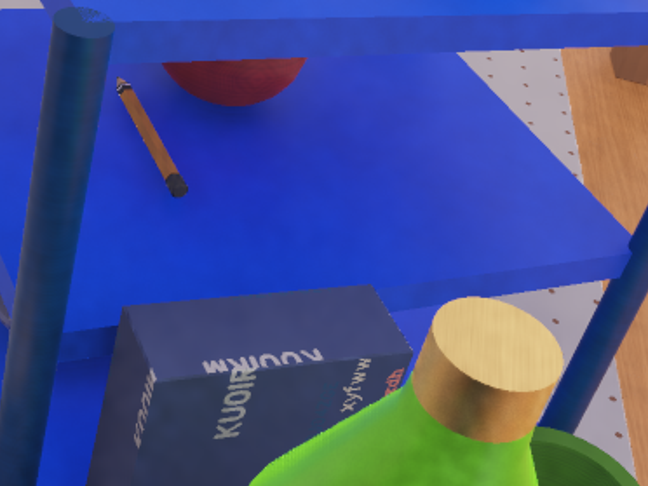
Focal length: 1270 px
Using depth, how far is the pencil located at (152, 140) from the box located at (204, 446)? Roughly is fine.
Going straight from the pencil located at (152, 140) to the box located at (204, 446) covers 17 cm.

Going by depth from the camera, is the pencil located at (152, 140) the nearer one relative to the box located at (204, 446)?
no

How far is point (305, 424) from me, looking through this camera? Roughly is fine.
In camera coordinates, point (305, 424) has a depth of 48 cm.

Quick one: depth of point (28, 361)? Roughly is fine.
Along the camera's viewing axis, point (28, 361) is 47 cm out.

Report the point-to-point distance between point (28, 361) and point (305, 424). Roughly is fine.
The Euclidean distance from point (28, 361) to point (305, 424) measures 11 cm.

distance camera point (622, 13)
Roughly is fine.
The depth of point (622, 13) is 50 cm.

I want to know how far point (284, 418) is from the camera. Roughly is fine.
In camera coordinates, point (284, 418) has a depth of 47 cm.

